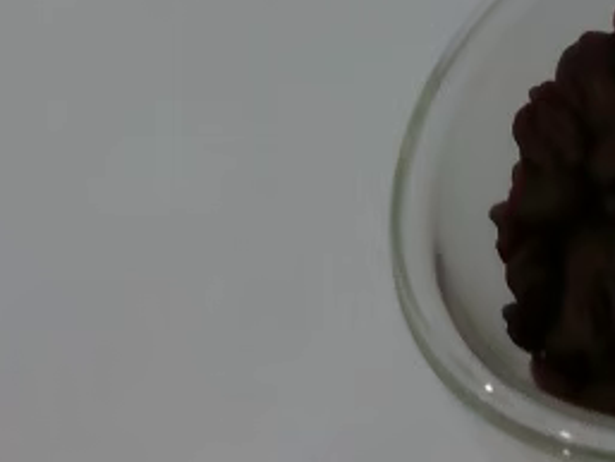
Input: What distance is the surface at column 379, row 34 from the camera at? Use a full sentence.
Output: From where the picture was taken, the surface at column 379, row 34 is about 337 mm away.
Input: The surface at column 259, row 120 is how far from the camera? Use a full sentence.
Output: The scene depth at the surface at column 259, row 120 is 347 mm.
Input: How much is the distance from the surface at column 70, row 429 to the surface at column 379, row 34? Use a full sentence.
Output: Measured in 3D, the distance from the surface at column 70, row 429 to the surface at column 379, row 34 is 115 mm.
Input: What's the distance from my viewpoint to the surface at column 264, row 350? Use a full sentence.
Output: The surface at column 264, row 350 lies at roughly 309 mm from the camera.
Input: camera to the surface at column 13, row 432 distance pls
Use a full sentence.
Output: The scene depth at the surface at column 13, row 432 is 342 mm.
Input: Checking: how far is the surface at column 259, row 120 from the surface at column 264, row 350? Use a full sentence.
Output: As the crow flies, the surface at column 259, row 120 to the surface at column 264, row 350 is 64 mm.
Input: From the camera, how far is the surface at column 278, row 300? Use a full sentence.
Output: The distance from the camera to the surface at column 278, row 300 is 314 mm.
